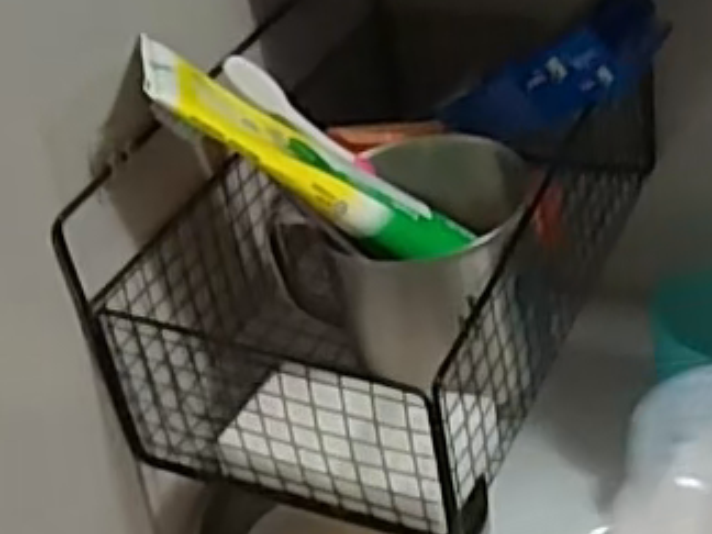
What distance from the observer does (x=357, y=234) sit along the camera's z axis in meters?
0.501

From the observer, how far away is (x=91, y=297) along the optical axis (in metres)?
0.491

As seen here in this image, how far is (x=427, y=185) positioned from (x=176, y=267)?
11.3cm

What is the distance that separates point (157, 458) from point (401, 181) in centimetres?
15.7

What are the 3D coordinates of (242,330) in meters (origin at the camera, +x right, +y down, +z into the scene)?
(-0.053, 0.030, 0.590)

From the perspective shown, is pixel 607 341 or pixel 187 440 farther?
pixel 607 341

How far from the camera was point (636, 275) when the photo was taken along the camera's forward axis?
24.79 inches

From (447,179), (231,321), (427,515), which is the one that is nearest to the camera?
(427,515)

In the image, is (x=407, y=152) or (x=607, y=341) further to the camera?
(x=607, y=341)

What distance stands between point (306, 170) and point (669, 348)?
20.9cm

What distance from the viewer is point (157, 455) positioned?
0.532m

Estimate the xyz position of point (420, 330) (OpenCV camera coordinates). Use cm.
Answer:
(2.7, 2.7, 52.0)

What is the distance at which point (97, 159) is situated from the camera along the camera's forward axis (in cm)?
48.8

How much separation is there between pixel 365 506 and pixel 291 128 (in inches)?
6.21

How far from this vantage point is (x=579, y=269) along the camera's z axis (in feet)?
1.859

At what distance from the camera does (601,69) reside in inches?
20.68

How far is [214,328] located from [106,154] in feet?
0.369

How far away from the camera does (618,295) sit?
2.059 feet

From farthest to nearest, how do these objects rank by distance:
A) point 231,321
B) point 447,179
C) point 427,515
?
point 231,321
point 447,179
point 427,515

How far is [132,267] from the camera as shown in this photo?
514 millimetres

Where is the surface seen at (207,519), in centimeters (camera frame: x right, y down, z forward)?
(-6.7, 11.5, 57.1)

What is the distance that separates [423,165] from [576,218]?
0.290ft

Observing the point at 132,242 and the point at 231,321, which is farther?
the point at 231,321
